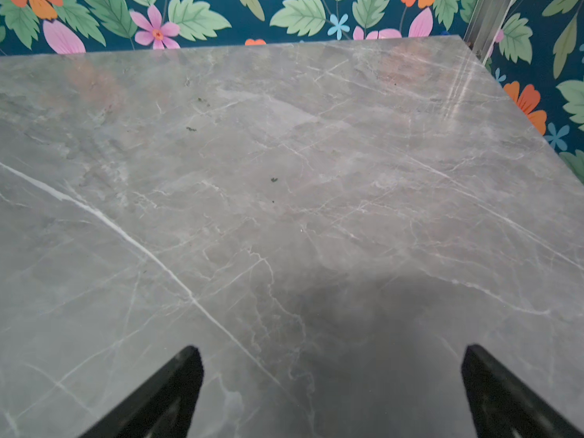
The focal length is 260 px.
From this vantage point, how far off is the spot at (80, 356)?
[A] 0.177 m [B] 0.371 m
[A] 0.177 m
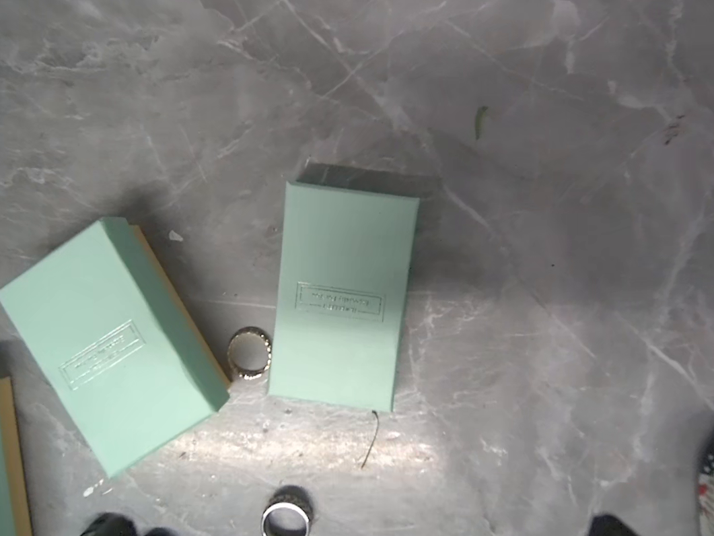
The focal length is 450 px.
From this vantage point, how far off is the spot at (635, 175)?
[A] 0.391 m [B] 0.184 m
[B] 0.184 m
